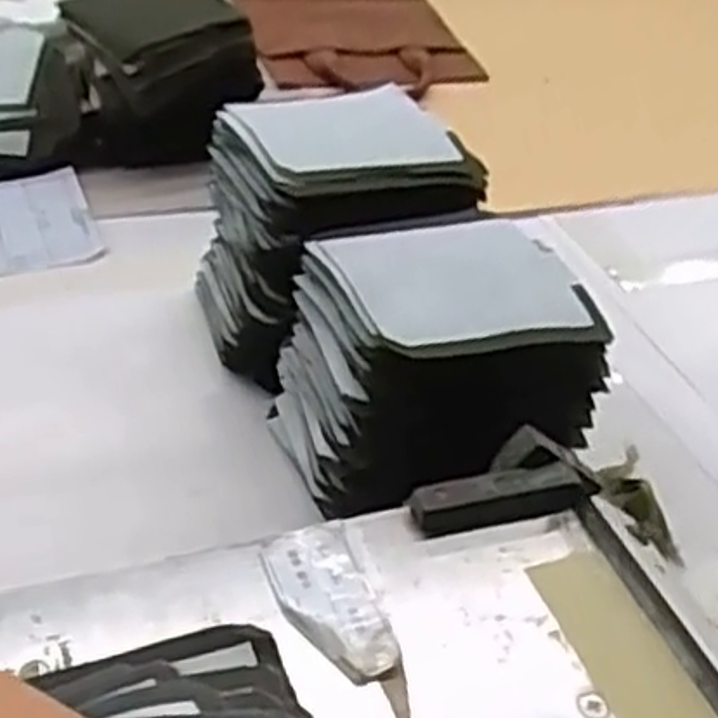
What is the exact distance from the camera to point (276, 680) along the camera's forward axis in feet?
1.40

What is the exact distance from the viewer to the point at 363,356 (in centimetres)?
58.5

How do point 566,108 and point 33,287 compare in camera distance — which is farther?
point 566,108

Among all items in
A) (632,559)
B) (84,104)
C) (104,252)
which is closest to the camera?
(632,559)

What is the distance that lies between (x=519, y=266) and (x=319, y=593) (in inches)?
9.74

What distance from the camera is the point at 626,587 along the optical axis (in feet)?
1.57

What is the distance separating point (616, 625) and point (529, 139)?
0.87m

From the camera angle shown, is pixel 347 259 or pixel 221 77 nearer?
pixel 347 259

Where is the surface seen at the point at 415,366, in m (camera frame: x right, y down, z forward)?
(0.030, 0.004, 0.577)

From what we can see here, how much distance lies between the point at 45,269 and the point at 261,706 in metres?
0.51

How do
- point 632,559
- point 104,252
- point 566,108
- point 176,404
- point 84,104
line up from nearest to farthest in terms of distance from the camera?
point 632,559, point 176,404, point 104,252, point 84,104, point 566,108

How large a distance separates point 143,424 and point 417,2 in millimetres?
702

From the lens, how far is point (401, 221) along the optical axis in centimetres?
68.0

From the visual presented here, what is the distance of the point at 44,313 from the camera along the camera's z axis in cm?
79.5

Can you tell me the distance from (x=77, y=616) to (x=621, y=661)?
8.69 inches

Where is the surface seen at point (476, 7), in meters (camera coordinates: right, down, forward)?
(0.141, -0.424, 1.327)

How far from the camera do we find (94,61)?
2.916 ft

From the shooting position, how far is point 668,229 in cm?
95.2

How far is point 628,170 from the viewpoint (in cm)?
126.2

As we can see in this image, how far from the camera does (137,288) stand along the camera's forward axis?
0.80m

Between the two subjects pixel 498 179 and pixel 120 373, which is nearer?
pixel 120 373

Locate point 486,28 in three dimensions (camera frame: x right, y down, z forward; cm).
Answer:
(15.2, -39.4, 131.0)

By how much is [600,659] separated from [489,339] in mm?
194
